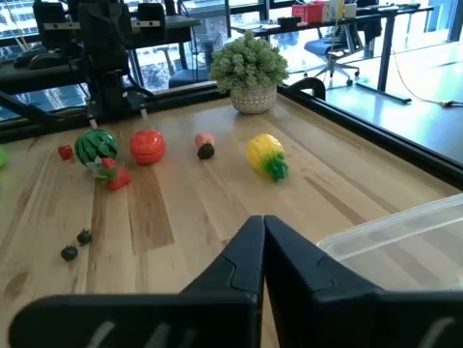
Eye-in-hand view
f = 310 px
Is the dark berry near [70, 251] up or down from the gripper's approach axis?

Down

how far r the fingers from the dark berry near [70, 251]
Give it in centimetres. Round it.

Around 28 cm

